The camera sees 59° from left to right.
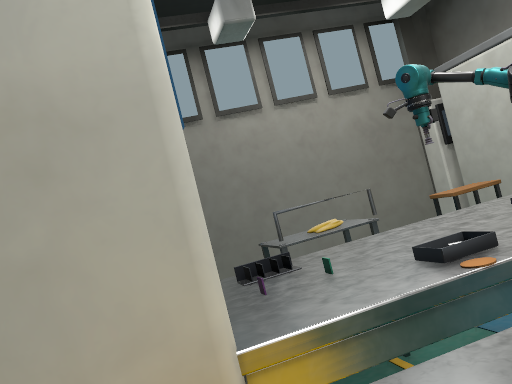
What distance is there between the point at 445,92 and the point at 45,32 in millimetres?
6838

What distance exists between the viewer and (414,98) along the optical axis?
1179 mm

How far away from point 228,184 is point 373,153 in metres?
2.430

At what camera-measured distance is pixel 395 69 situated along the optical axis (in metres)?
7.377

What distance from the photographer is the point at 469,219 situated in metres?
1.773

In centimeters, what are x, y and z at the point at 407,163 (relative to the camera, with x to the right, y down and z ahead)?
(247.7, -46.6, 736.3)

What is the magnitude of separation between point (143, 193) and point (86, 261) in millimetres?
154

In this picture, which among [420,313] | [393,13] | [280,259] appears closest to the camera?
[420,313]

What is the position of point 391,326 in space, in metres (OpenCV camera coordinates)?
(0.294, 0.292, 0.978)

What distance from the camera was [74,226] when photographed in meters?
0.791

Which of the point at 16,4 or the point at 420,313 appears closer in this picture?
the point at 16,4

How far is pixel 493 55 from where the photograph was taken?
577.1 cm

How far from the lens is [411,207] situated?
731.4 centimetres

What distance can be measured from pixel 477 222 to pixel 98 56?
142.9cm

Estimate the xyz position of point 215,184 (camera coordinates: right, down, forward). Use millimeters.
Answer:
(-585, -108, 6503)

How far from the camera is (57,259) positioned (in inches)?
30.67

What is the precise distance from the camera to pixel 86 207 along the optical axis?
798 mm

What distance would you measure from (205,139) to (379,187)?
9.414ft

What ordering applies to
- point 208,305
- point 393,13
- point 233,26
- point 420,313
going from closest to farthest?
1. point 208,305
2. point 420,313
3. point 233,26
4. point 393,13

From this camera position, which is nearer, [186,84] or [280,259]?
[280,259]

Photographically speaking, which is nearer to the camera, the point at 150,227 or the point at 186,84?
the point at 150,227

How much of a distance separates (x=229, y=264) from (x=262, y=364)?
563.4cm

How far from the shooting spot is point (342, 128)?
23.323 feet
